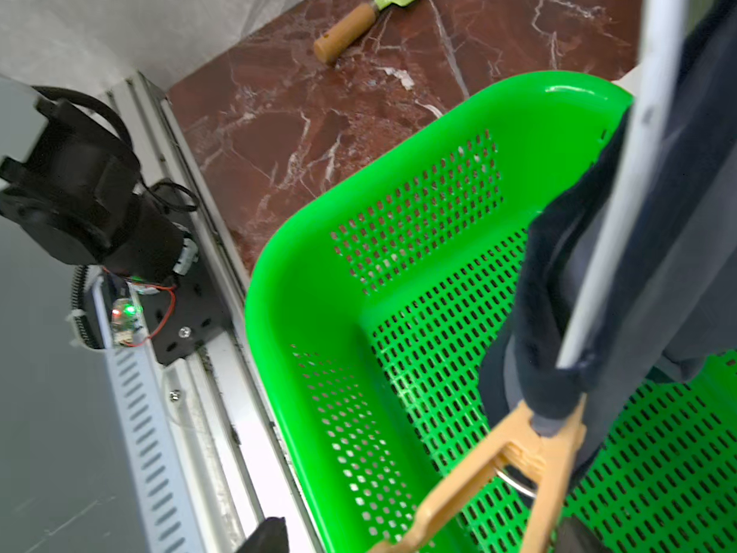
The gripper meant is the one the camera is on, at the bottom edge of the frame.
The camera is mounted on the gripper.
Question: In end-effector terms, how much left/right and up/down until the tool tip points at the tan clothespin? Use mm.
Answer: Getting the TCP in line with the tan clothespin takes 24 mm to the right and 10 mm up.

Question: With 35 mm more along my pointing direction, would I still be short of the tan clothespin? Yes or no?
Answer: No.

